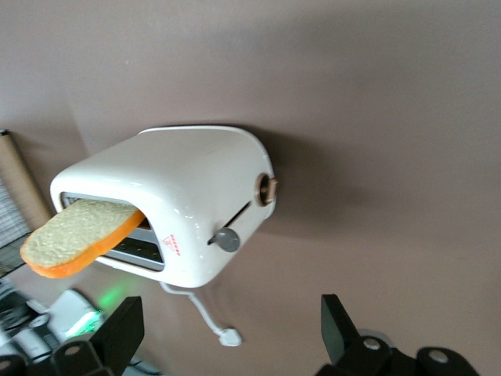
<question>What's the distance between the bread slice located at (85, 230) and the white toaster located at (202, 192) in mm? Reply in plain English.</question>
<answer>Close to 122 millimeters.</answer>
